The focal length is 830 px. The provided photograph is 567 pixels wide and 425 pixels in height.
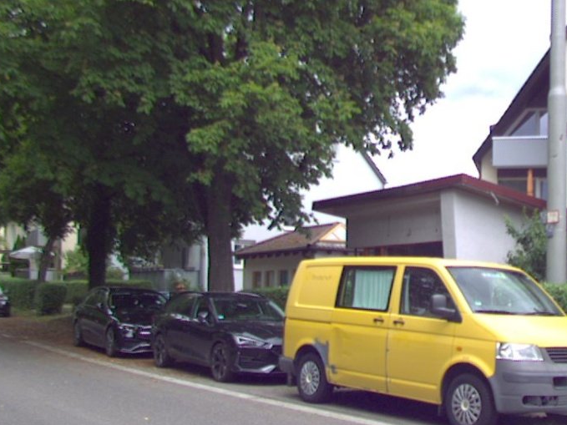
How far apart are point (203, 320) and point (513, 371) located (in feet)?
23.4

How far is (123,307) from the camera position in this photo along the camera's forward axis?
20808mm

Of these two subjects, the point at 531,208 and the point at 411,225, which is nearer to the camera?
the point at 531,208

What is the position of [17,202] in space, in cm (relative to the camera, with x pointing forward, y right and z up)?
(2561, -754, 23)

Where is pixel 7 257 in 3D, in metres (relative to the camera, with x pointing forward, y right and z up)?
(77.46, -23.87, -4.06)

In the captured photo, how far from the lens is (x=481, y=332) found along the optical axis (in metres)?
8.55

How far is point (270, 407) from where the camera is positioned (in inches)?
414

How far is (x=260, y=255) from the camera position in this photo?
35020 mm

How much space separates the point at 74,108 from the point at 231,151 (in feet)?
14.6

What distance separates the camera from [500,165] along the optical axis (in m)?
33.3

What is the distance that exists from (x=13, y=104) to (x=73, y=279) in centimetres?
3342

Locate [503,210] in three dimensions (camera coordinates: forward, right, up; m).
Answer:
(21.21, 5.76, 0.06)

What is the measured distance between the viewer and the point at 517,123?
113 ft

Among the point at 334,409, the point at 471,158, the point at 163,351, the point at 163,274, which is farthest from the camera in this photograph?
the point at 163,274

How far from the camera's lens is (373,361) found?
997 centimetres

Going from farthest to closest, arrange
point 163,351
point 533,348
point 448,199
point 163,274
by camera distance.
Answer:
1. point 163,274
2. point 448,199
3. point 163,351
4. point 533,348

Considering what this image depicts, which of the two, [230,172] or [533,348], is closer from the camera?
[533,348]

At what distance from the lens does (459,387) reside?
28.7ft

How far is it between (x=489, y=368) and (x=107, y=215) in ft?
78.4

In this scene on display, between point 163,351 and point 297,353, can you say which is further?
point 163,351

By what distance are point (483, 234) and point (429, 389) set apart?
12232 millimetres

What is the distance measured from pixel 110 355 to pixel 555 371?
11533 millimetres

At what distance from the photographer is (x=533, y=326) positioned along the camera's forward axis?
8.57 meters
